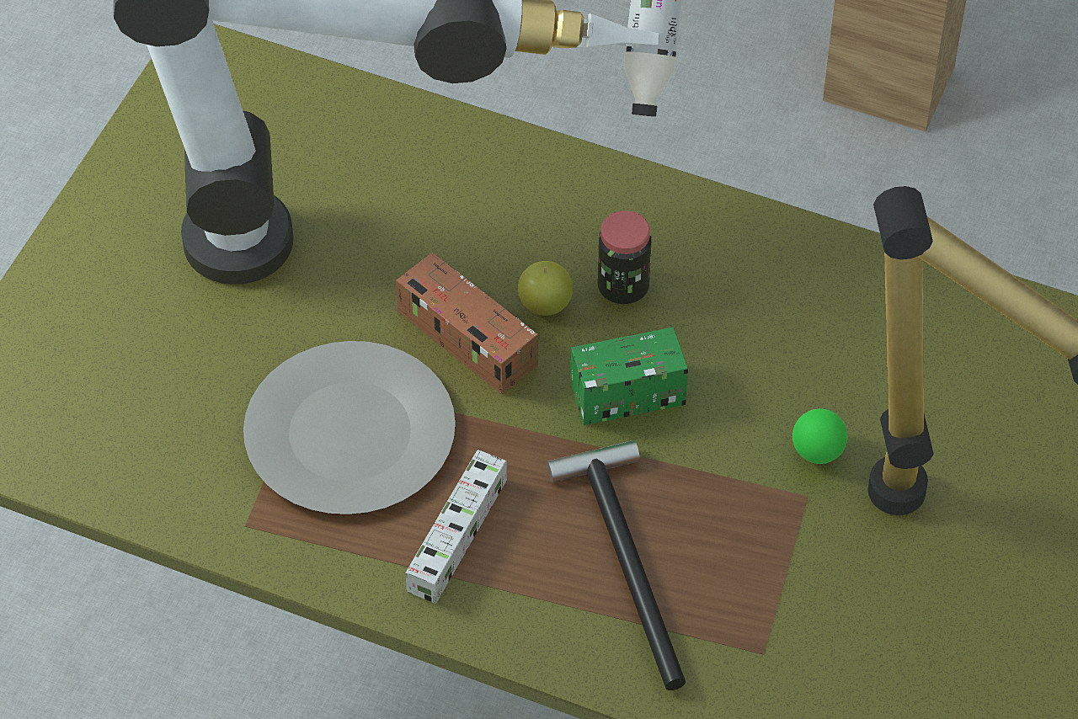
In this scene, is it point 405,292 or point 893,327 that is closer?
point 893,327

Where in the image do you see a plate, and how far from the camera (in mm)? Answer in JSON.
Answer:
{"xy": [349, 427], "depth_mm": 3423}

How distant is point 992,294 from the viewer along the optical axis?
297.3cm

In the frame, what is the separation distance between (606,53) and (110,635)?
4.674 ft

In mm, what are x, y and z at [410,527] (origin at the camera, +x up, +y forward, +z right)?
(-201, 3341, -154)

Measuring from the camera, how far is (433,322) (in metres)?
3.48

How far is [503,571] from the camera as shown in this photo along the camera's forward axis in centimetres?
330.4

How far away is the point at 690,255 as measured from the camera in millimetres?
3589

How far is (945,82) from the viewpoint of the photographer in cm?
487.5

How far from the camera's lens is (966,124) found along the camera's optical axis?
15.918ft

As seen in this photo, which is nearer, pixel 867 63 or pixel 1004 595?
pixel 1004 595

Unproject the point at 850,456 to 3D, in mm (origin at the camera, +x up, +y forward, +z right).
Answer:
(-119, 3402, 380)

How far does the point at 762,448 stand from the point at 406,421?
43.8cm

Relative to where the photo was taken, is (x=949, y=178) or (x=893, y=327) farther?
(x=949, y=178)

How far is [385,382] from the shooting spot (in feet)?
11.35

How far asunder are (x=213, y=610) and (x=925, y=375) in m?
1.31

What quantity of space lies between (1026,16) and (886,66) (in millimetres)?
397

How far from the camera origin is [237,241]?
3535 mm
